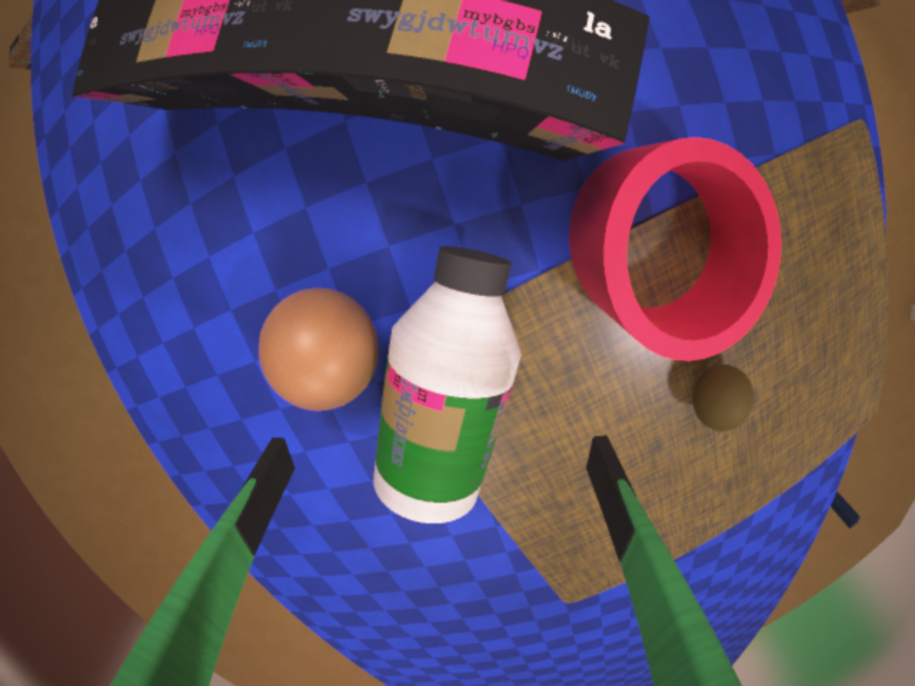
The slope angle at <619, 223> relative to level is 0°.
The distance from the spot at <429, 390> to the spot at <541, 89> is 0.11 m.
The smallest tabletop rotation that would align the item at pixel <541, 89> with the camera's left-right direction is 13°.
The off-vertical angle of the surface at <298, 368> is 82°.
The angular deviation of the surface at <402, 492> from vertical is 65°.
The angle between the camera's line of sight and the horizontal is 68°.
